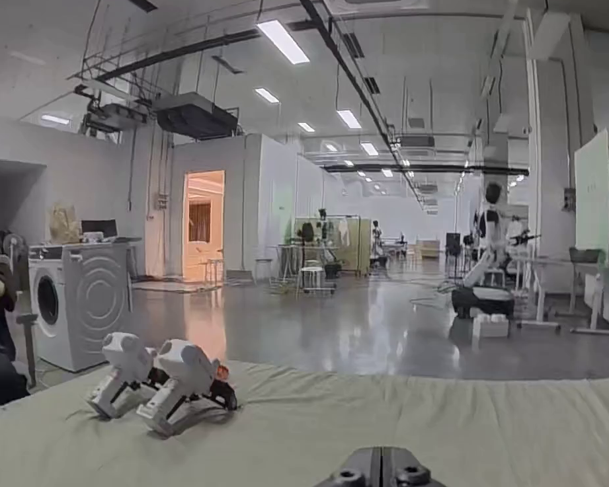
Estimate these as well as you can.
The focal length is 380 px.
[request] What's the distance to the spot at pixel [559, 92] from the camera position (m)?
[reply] About 4.82 metres
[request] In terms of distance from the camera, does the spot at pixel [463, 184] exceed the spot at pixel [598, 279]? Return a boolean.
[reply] True
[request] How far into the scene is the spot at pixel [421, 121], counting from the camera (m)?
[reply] About 7.70 metres
